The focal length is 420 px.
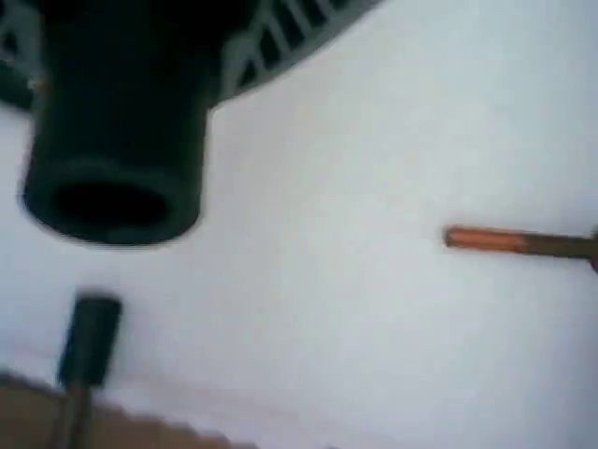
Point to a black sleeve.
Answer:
(112, 158)

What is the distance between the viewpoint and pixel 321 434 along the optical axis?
28.8cm
